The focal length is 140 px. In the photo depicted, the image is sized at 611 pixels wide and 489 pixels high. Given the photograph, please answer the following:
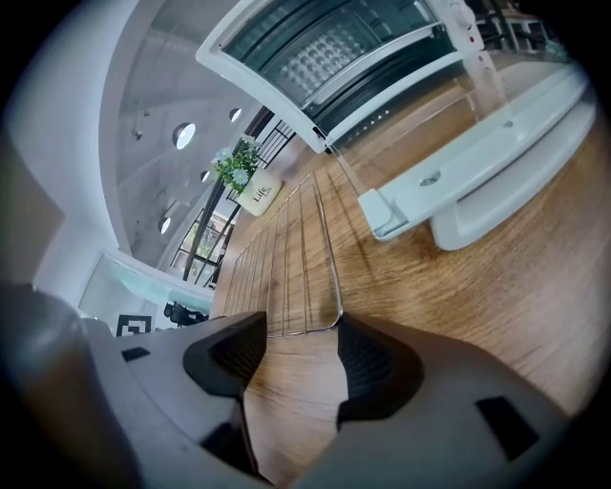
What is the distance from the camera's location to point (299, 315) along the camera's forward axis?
142 mm

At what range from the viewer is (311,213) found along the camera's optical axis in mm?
206

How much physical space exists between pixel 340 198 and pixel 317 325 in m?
0.14

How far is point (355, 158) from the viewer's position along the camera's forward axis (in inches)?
7.23

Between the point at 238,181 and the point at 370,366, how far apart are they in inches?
13.55

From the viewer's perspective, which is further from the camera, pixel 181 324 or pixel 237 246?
pixel 181 324

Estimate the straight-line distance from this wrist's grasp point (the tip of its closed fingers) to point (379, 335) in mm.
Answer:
66

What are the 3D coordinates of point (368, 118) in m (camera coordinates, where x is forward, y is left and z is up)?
(0.177, -0.103, 0.197)

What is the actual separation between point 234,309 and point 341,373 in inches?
9.99

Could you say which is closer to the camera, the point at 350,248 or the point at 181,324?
the point at 350,248

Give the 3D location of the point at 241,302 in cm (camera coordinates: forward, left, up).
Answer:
(25.9, 12.4, -11.7)

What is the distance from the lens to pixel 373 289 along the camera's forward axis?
100 millimetres

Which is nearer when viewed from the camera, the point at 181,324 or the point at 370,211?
the point at 370,211

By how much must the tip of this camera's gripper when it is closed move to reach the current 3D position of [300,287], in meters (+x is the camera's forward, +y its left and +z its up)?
(0.052, -0.003, 0.002)

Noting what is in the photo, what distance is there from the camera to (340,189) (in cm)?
18.1

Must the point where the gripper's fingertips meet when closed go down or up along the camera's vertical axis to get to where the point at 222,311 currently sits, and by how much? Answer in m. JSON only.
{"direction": "down", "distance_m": 0.119}

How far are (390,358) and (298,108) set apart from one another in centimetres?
28.1

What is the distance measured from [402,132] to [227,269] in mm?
525

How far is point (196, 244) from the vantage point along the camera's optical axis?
1419 mm

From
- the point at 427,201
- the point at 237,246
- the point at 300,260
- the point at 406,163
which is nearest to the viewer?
the point at 427,201

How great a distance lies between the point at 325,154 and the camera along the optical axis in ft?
0.87

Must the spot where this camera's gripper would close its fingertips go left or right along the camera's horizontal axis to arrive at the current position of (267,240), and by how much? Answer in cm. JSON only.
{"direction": "left", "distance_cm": 6.6}

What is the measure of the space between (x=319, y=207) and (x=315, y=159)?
0.530ft

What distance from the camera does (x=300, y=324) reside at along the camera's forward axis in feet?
0.45

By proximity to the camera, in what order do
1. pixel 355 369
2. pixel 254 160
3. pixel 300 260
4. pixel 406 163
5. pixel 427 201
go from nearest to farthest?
pixel 427 201 → pixel 355 369 → pixel 406 163 → pixel 300 260 → pixel 254 160

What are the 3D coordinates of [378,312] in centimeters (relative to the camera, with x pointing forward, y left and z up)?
(9.0, -5.3, -5.0)

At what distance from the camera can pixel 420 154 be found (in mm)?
108
